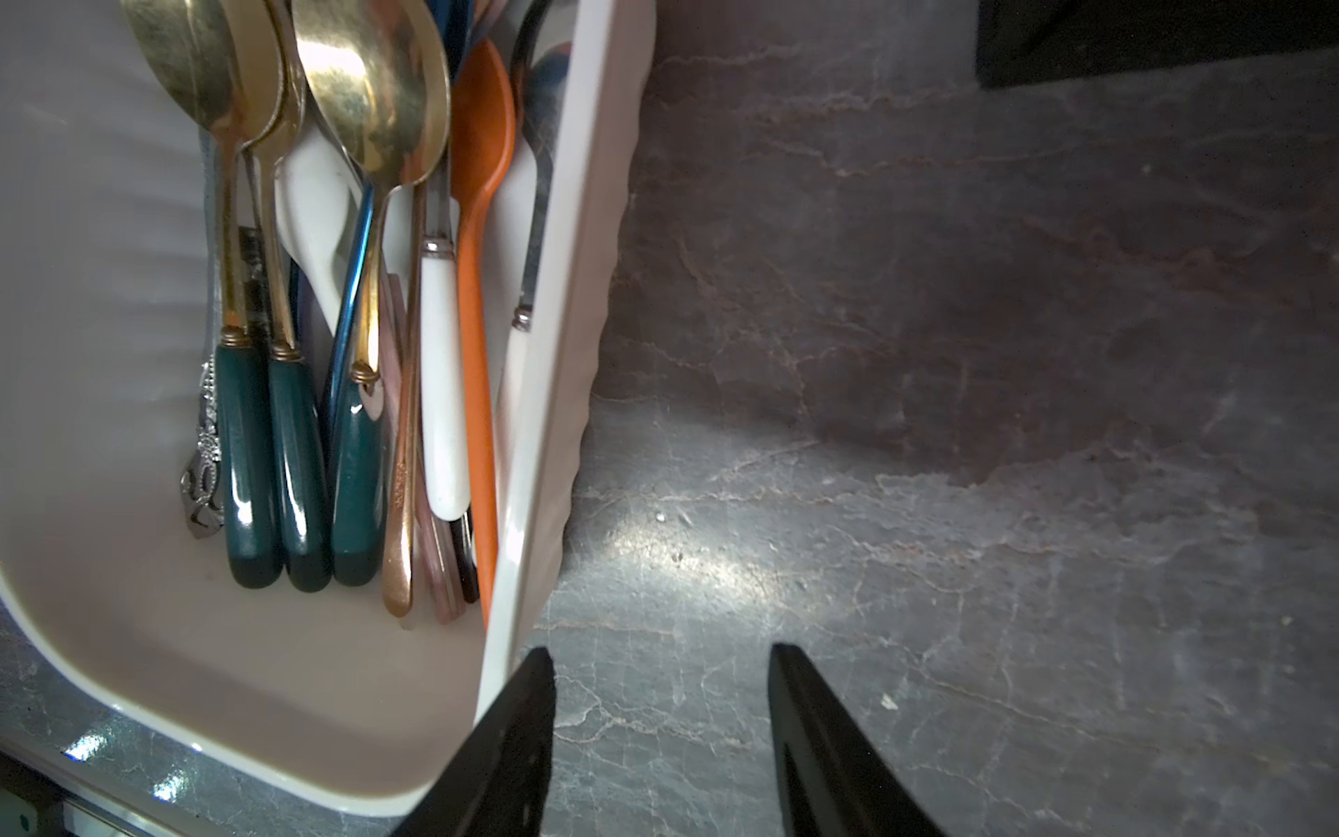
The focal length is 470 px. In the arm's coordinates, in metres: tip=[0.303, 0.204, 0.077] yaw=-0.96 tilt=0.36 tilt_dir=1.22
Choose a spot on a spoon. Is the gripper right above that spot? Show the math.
Spoon: pixel (206, 42)
Spot straight below the gripper: (706, 539)
Gap right in the picture ≈ -0.131 m
Gap up in the picture ≈ 0.135 m
Picture right, in the arm's axes = (cos(yaw), sin(yaw)) = (cos(-0.96), sin(-0.96)) = (0.574, -0.819)
Picture up, in the arm's axes = (-sin(yaw), cos(yaw)) = (0.819, 0.574)
Move = gap right × picture right + gap up × picture up = -0.131 × (0.574, -0.819) + 0.135 × (0.819, 0.574) = (0.035, 0.185) m
Target = tip + move = (0.303, 0.204) + (0.035, 0.185) = (0.338, 0.389) m
Distance to move = √(0.035² + 0.185²) = 0.188 m
Lined up (within 0.02 m)? 0.188 ≥ 0.02, so no
